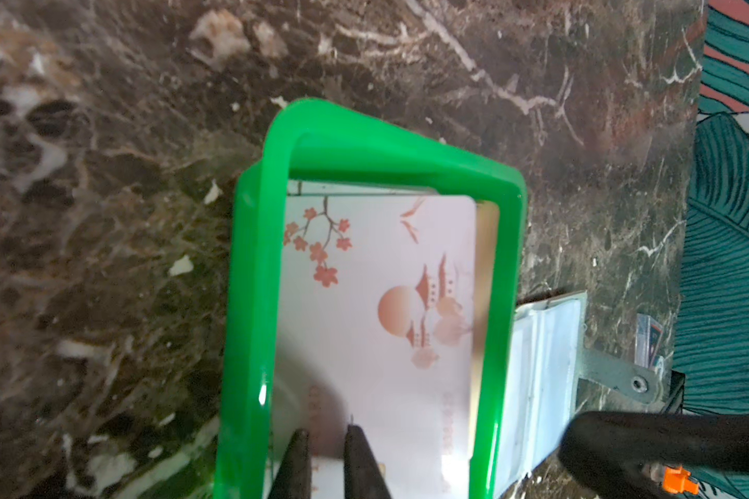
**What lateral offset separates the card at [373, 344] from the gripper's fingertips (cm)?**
1.4 cm to the right

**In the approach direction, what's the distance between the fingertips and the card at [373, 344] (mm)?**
12 mm

